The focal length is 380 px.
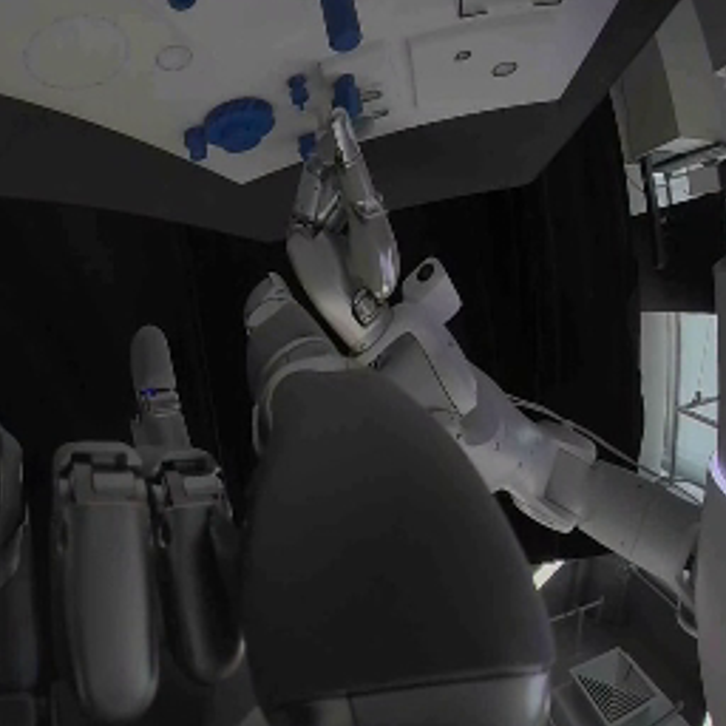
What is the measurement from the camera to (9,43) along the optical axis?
116 millimetres

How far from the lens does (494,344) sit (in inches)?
59.32

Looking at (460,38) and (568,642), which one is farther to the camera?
(568,642)

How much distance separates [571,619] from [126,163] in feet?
9.939

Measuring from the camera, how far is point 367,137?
40.9cm

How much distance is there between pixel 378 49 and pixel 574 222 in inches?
54.55

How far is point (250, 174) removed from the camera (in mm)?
438

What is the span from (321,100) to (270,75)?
0.223ft

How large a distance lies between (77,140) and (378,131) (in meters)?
0.301

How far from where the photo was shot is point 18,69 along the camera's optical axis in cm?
13.5

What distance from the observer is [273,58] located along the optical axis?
9.19 inches

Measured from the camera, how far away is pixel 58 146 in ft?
0.747

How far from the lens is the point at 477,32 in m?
0.244

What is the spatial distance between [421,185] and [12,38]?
0.618 m

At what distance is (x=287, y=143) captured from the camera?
0.383 m

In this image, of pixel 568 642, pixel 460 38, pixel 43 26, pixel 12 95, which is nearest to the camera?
pixel 43 26

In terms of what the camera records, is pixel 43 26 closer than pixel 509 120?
Yes

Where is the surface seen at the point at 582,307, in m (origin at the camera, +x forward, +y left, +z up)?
(1.377, -0.844, 0.176)

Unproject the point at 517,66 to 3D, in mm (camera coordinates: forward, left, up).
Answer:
(292, -144, 200)

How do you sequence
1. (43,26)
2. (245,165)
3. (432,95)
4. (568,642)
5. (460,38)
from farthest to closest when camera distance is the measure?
(568,642) → (245,165) → (432,95) → (460,38) → (43,26)

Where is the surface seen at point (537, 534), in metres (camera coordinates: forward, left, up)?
(1.369, -0.693, -0.495)

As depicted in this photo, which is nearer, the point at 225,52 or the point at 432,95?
the point at 225,52

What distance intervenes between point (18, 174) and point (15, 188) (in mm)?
25
